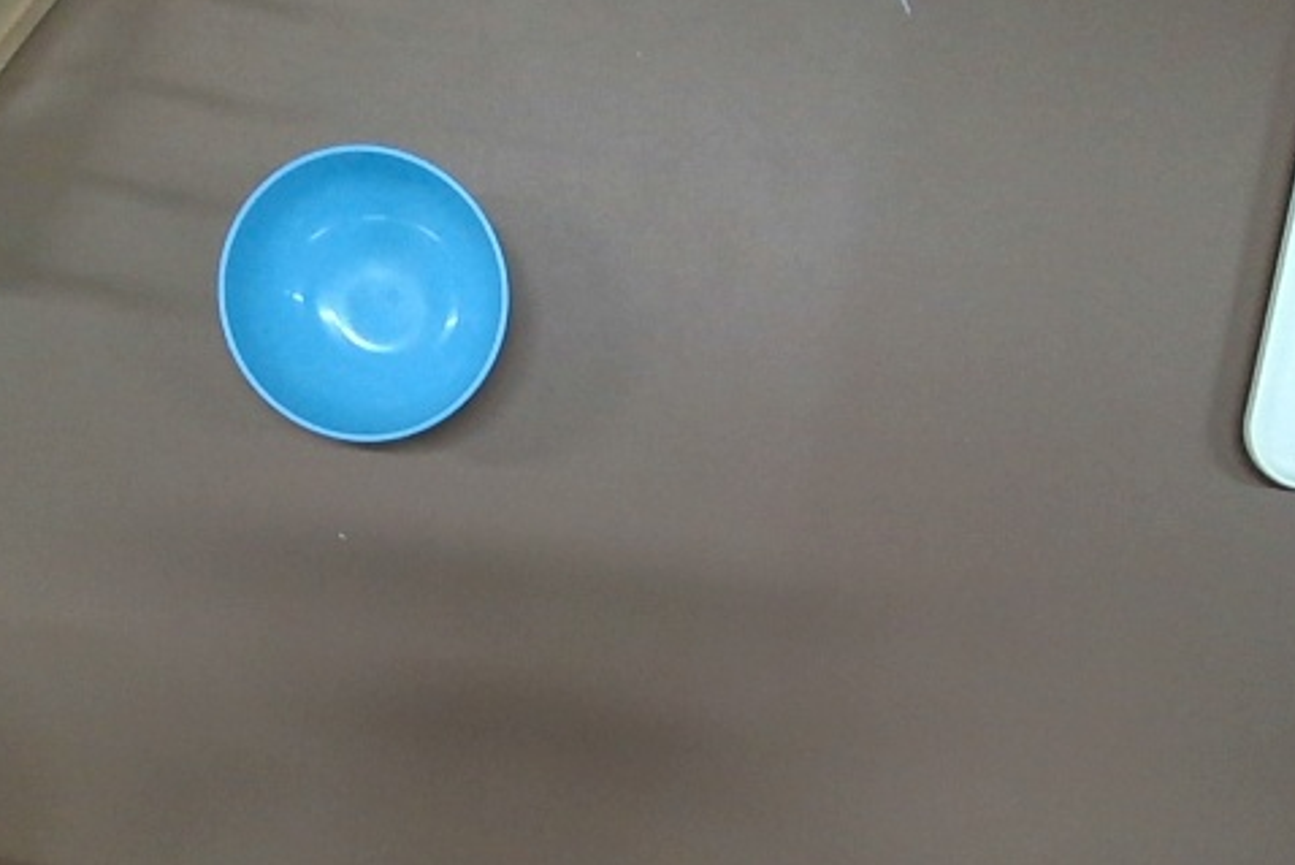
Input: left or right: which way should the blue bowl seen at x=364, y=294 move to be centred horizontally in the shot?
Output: Right
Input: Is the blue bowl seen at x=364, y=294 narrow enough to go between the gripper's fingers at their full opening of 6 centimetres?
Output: No
